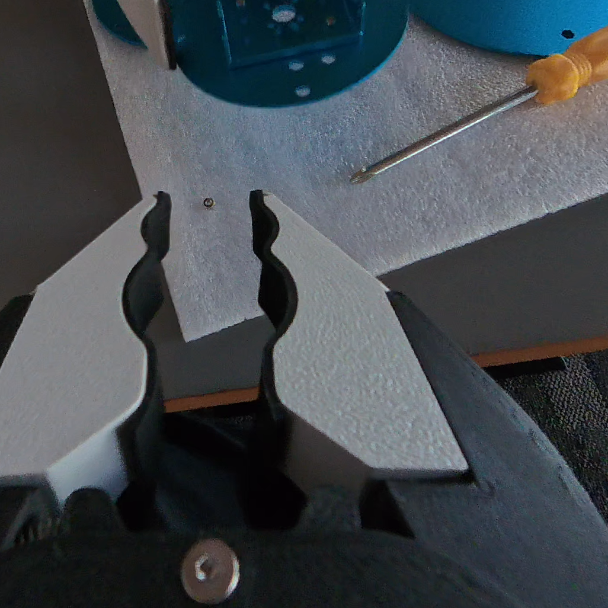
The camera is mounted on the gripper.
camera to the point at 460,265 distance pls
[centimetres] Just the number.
16.7
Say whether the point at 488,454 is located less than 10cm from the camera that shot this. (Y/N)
Y
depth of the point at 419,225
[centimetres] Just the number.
16.8
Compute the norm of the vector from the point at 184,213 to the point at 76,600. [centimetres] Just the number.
13.4
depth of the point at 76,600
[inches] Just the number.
1.9
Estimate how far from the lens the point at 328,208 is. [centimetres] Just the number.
16.8
